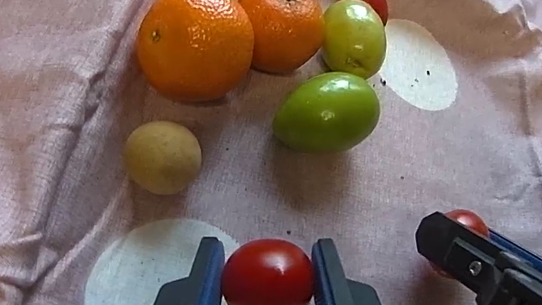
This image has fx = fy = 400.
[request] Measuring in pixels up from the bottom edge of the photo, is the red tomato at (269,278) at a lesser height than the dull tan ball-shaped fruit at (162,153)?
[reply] Yes.
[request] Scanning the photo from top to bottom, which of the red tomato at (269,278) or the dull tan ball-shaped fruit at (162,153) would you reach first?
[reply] The dull tan ball-shaped fruit.
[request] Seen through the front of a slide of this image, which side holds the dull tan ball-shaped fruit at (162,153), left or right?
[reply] Left.
